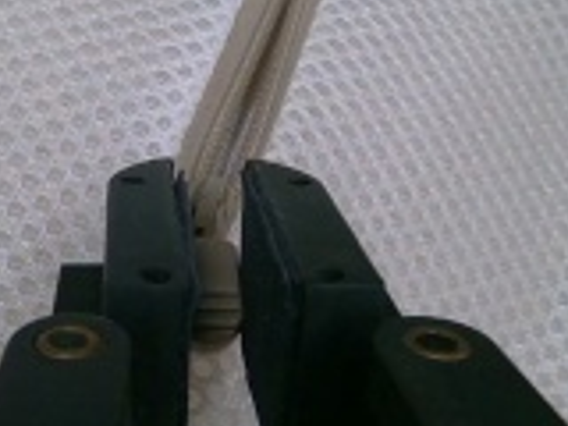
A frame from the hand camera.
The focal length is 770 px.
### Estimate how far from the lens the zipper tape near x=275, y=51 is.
151 mm

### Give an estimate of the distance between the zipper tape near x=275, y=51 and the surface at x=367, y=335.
82 mm

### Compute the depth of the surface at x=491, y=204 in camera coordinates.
155 mm

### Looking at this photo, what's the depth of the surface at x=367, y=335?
83 mm

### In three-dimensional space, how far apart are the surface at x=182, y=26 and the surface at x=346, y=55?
32 mm

